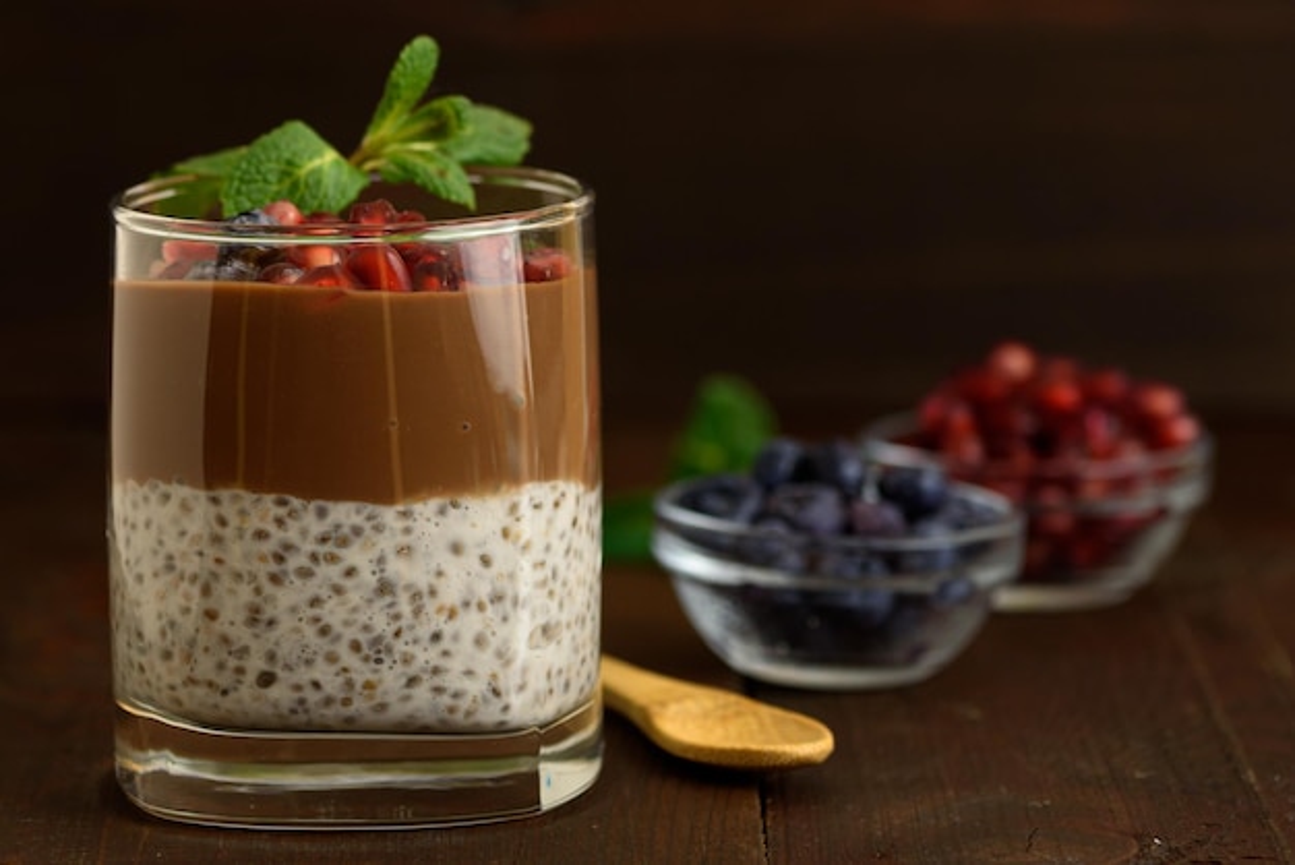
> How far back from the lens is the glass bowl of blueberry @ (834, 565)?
22.7 in
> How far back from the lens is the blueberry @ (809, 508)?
23.1 in
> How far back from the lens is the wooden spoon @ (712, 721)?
21.2 in
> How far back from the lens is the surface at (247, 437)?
18.9 in
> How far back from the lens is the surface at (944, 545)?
22.8 in
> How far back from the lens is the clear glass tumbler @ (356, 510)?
18.9 in
